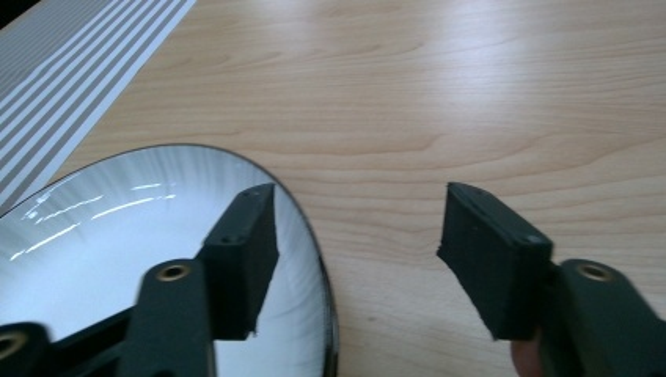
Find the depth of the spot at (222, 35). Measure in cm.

33.3 cm

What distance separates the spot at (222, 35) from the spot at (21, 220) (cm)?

24.1 cm

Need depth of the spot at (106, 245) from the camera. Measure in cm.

17.0 cm

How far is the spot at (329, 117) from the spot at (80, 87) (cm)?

26.8 cm

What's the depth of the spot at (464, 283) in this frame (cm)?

9.0 cm

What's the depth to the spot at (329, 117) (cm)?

22.9 cm

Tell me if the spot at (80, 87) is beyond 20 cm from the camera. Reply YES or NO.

YES

